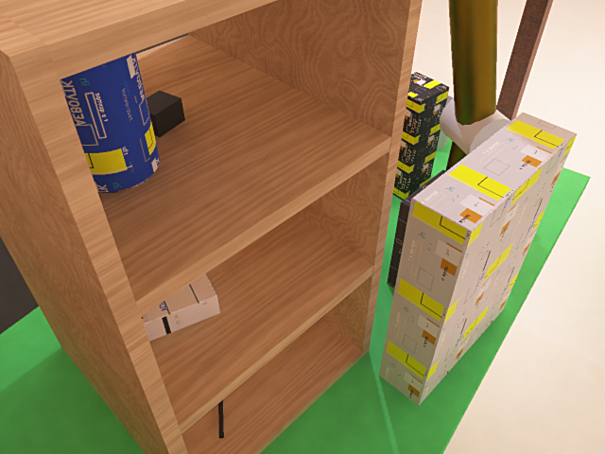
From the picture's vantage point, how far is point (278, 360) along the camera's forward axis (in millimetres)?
669

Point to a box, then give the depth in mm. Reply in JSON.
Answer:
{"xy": [468, 250], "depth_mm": 458}

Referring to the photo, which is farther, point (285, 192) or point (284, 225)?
point (284, 225)

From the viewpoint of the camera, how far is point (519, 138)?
53.6 cm

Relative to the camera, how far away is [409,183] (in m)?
0.894

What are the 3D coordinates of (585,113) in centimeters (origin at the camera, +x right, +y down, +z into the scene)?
(131.3, -52.8, 245.0)

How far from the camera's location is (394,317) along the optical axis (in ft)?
1.903

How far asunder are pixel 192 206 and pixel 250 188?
0.046m

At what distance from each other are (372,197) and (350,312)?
194 millimetres

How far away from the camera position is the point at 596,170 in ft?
6.995

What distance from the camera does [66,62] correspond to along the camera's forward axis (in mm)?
221

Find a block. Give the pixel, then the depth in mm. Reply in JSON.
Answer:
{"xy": [164, 112], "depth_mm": 447}

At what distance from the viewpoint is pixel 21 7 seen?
24.0 cm

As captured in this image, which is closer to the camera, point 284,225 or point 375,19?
point 375,19

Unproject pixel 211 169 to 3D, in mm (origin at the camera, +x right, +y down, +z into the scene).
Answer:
(-73, -45, 420)

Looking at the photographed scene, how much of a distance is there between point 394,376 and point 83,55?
53.3 centimetres

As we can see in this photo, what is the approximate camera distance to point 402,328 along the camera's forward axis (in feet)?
1.905

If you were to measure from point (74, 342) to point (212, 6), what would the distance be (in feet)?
1.395

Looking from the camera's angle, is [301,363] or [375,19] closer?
[375,19]
